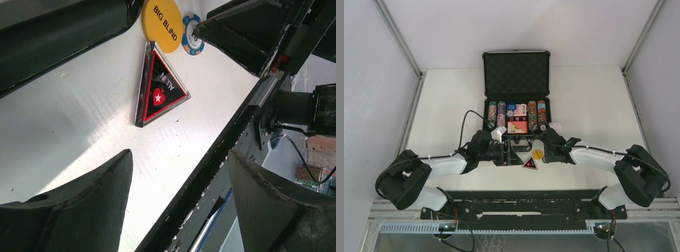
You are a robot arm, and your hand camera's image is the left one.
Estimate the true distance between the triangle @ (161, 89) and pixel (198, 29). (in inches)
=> Roughly 3 in.
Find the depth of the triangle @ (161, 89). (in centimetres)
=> Roughly 20 cm.
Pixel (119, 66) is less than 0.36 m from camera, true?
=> Yes.
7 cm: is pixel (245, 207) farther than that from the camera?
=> Yes.
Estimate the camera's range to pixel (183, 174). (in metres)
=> Roughly 0.25 m.
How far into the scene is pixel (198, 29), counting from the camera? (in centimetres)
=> Roughly 22 cm.
